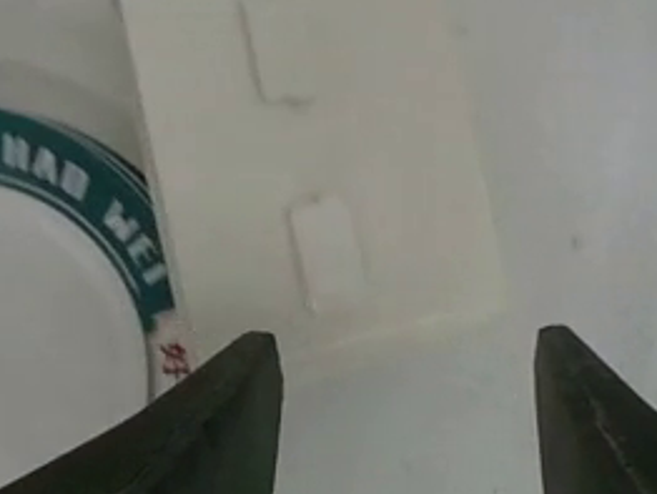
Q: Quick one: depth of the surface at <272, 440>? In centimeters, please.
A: 14.3 centimeters
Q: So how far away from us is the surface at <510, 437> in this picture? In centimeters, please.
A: 32.6 centimeters
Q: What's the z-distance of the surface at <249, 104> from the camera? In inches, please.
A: 10.9 inches
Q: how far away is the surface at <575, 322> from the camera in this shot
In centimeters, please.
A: 32.2 centimeters
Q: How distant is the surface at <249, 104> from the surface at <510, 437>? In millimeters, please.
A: 140 millimeters
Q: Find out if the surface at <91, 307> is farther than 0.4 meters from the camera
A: No
